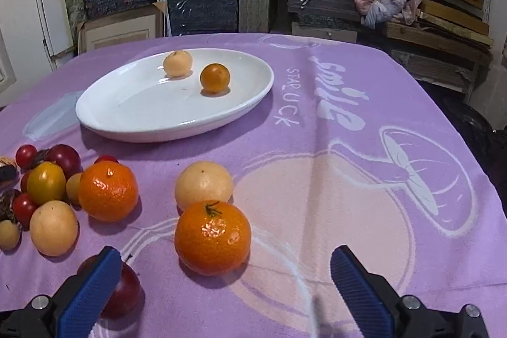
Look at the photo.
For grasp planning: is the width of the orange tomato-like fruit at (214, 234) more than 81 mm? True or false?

False.

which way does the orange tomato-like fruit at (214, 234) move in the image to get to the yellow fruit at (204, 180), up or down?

up

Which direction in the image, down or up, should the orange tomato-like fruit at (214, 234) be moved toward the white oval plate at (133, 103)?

up

